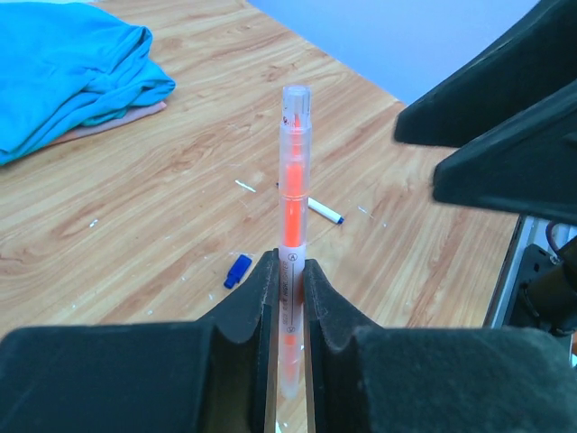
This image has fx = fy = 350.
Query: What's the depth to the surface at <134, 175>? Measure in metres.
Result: 0.363 m
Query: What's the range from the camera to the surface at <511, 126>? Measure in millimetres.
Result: 96 mm
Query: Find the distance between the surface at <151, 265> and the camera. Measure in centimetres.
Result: 30.9 cm
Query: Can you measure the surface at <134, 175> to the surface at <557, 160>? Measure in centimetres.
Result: 35.9 cm
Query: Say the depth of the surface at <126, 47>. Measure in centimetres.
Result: 42.4 cm
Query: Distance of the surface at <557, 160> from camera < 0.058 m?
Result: no
